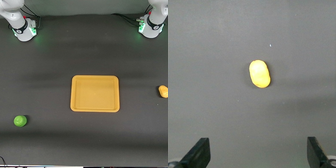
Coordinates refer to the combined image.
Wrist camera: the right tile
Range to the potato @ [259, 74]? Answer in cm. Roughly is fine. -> ~51 cm
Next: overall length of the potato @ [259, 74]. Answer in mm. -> ~92 mm
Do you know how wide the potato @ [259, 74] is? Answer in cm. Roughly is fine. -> ~6 cm
